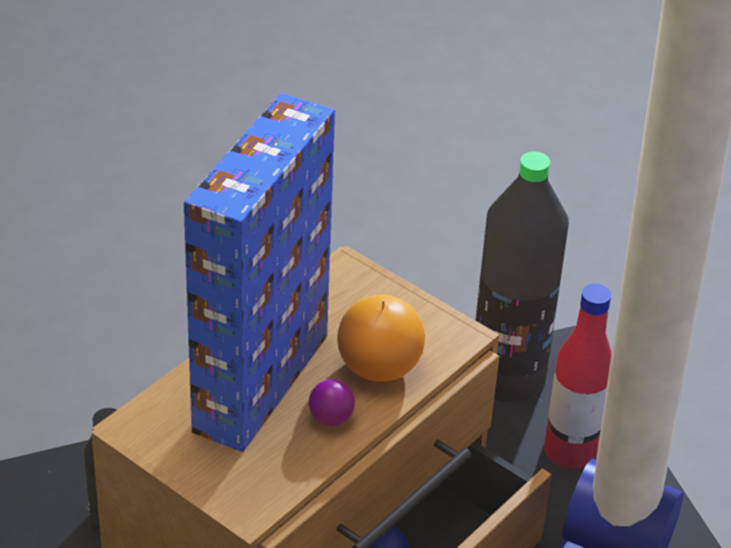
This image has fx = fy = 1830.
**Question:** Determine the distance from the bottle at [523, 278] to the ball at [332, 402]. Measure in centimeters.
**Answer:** 35

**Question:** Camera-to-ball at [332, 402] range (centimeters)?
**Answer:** 167

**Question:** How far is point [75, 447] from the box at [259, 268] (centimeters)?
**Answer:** 52

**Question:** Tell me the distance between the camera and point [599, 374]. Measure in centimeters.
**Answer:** 190

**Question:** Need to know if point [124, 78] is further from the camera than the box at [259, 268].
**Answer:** yes

